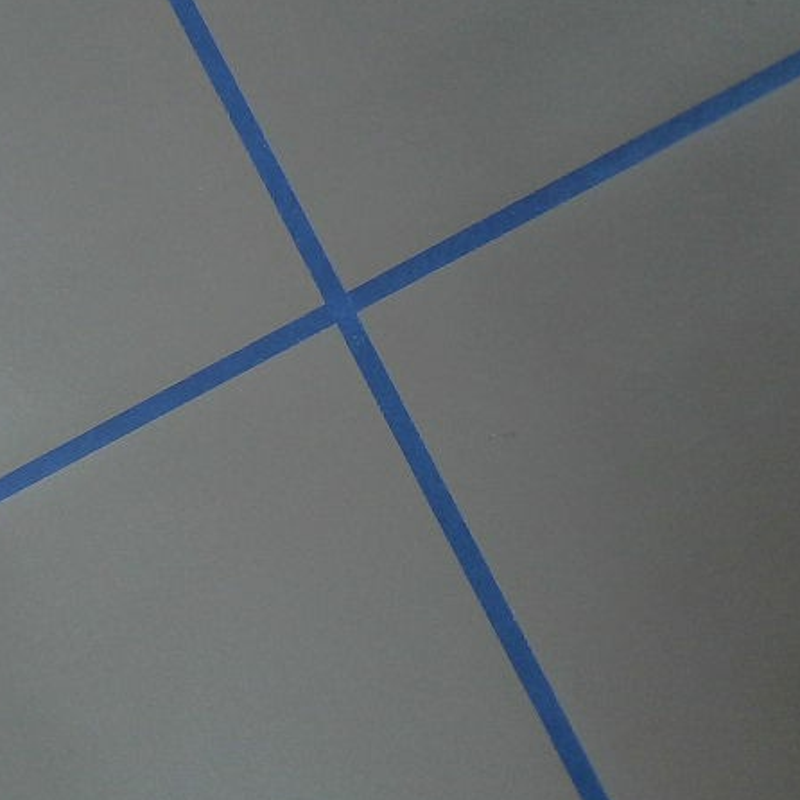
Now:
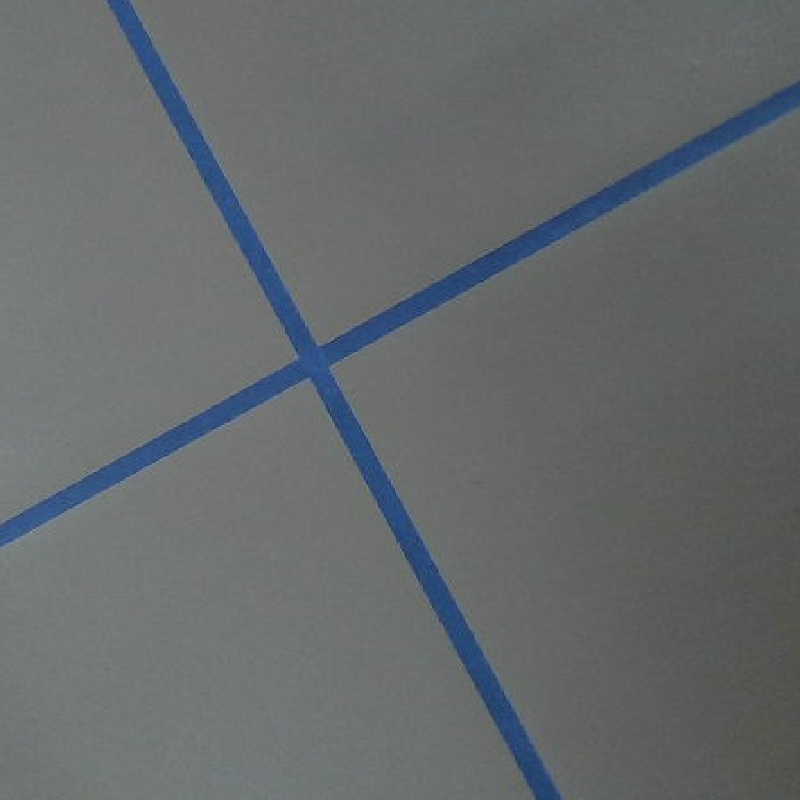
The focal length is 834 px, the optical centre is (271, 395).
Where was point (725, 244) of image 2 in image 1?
[780, 189]
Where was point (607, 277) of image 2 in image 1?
[653, 222]
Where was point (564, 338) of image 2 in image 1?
[606, 285]
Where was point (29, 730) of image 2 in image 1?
[38, 685]
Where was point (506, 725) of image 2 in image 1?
[534, 687]
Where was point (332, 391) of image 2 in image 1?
[359, 338]
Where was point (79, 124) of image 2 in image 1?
[98, 54]
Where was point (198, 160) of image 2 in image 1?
[223, 93]
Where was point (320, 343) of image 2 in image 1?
[348, 288]
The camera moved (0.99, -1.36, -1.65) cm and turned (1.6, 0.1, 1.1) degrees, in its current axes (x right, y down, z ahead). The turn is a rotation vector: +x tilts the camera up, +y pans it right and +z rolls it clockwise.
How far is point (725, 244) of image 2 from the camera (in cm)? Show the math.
Match in image 1: (780, 189)
Lens distortion: small
Without the rotation = (780, 189) rotated by (-1.6, -0.1, -1.1) degrees = (771, 204)
Parallax in x = 771 − 725 = 46 px
Pixels from centre = 771 − 271 = 500 px
Depth = (focal length × move right − pixels from centre × move ahead) ÷ parallax = (834 × 0.99 − 500 × (-1.65)) ÷ 46 = (825.66 − (-825)) ÷ 46 = 1650.66 ÷ 46 = 35.9 cm
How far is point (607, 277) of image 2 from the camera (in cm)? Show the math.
Match in image 1: (653, 222)
Lens distortion: small
Without the rotation = (653, 222) rotated by (-1.6, -0.1, -1.1) degrees = (646, 239)
Parallax in x = 646 − 607 = 39 px
Pixels from centre = 646 − 271 = 375 px
Depth = (focal length × move right − pixels from centre × move ahead) ÷ parallax = (834 × 0.99 − 375 × (-1.65)) ÷ 39 = (825.66 − (-618.75)) ÷ 39 = 1444.41 ÷ 39 = 37.0 cm
